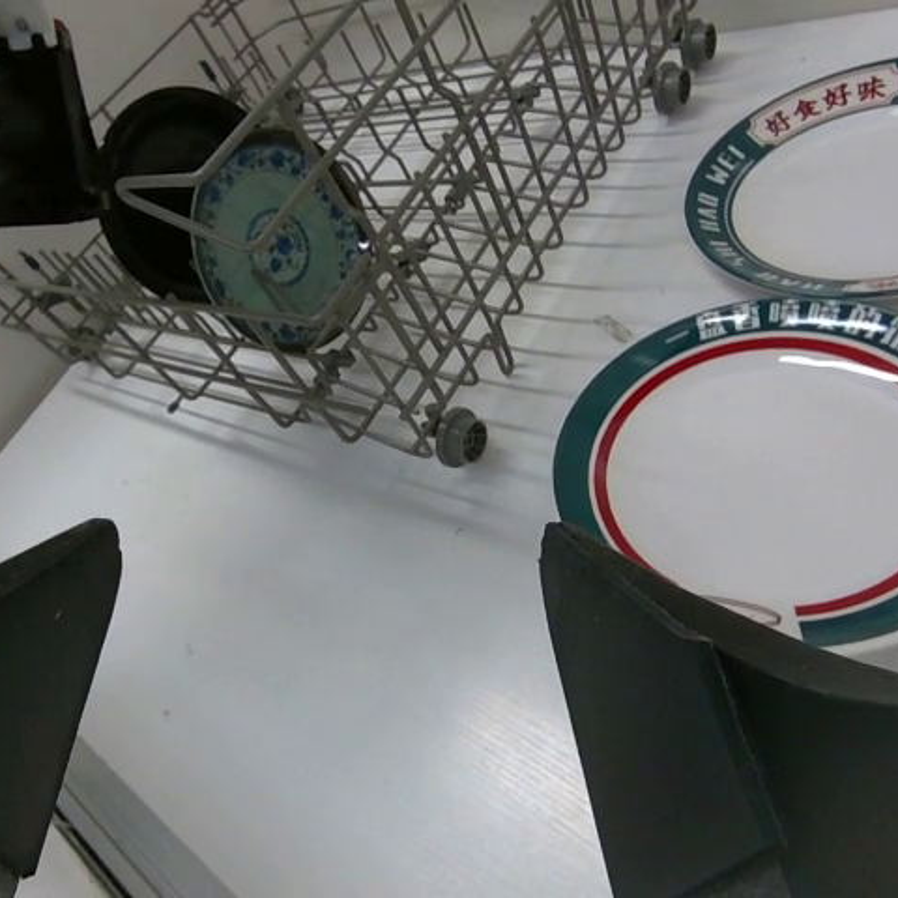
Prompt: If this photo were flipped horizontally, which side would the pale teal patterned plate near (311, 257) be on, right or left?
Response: right

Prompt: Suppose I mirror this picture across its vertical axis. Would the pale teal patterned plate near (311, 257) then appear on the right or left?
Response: right

